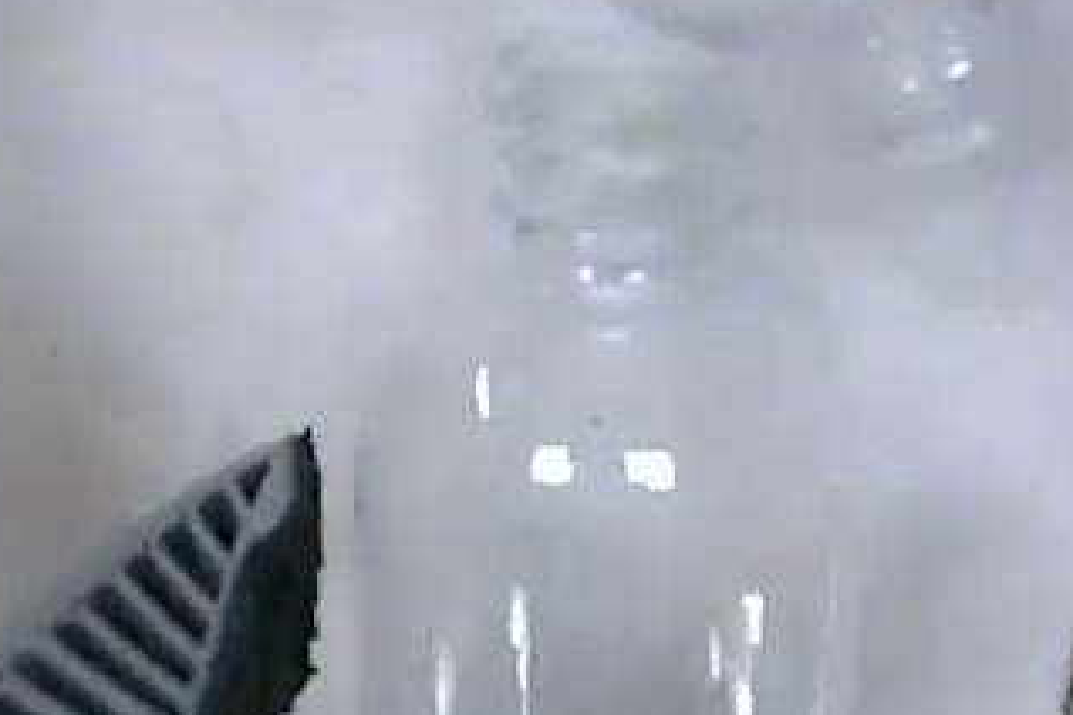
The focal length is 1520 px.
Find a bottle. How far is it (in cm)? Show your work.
Pixel: (605, 537)
Edges: (359, 548), (851, 548)
Apparent size = 851 − 359 = 492 px
Physical size ≈ 5.1 cm
Distance from the camera = focal length × physical size / apparent size = 1520 × 5.1 / 492 = 15.8 cm
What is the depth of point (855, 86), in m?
0.138
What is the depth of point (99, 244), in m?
0.153
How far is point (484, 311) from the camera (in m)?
0.150
